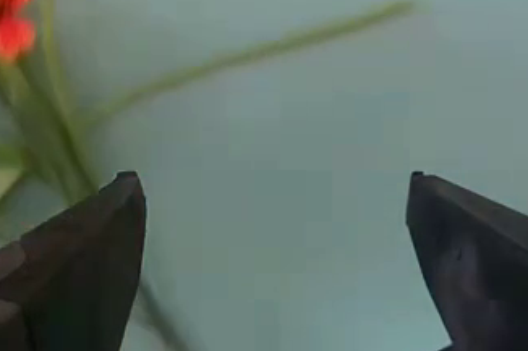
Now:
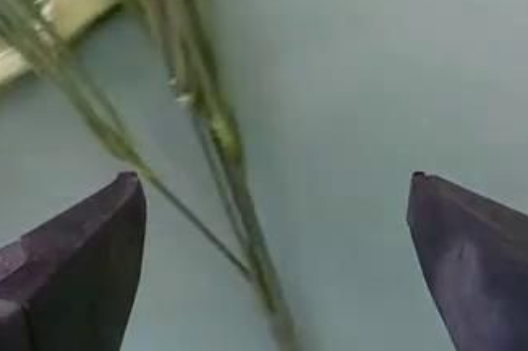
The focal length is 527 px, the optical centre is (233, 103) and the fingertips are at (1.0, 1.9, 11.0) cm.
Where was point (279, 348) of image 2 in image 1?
out of view
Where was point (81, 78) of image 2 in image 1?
[11, 230]
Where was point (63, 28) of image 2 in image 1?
out of view
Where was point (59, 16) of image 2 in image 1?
out of view
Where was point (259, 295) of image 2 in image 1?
[159, 337]
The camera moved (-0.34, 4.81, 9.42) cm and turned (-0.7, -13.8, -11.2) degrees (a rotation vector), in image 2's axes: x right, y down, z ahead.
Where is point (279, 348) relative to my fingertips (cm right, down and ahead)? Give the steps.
Match in image 1: out of view, so can't triangulate
Depth by eye ≈ 16.4 cm
Right of the camera = (x - centre x) × depth / focal length = (279 - 233) × 16.4 / 527 = 1.4 cm
Down from the camera = (y - centre y) × depth / focal length = (348 - 103) × 16.4 / 527 = 7.6 cm
Offset = (right, down, depth) - fingertips = (1.4, 7.6, 16.4) - (1.0, 1.9, 11.0) = (0.4, 5.7, 5.4) cm
Between the fingers? no
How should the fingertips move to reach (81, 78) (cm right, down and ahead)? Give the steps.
Match in image 1: (11, 230)
Lens distortion: small
Without the rotation = (11, 230) rotated by (0.7, 13.8, 11.2) degrees = (131, 184)
Parallax in y = 184 - 78 = 106 px
Pixels from centre = 184 - 103 = 81 px
Depth = (focal length × move down - pixels from centre × move ahead) / parallax = (527 × 4.81 - 81 × 9.42) / 106 = (2534.87 - 763.02) / 106 = 1771.85 / 106 = 16.7 cm
Right of the camera = (x - centre x) × depth / focal length = (81 - 233) × 16.7 / 527 = -4.8 cm
Down from the camera = (y - centre y) × depth / focal length = (78 - 103) × 16.7 / 527 = -0.8 cm
Offset = (right, down, depth) - fingertips = (-4.8, -0.8, 16.7) - (1.0, 1.9, 11.0) = (-5.8, -2.7, 5.7) cm
Between the fingers? no
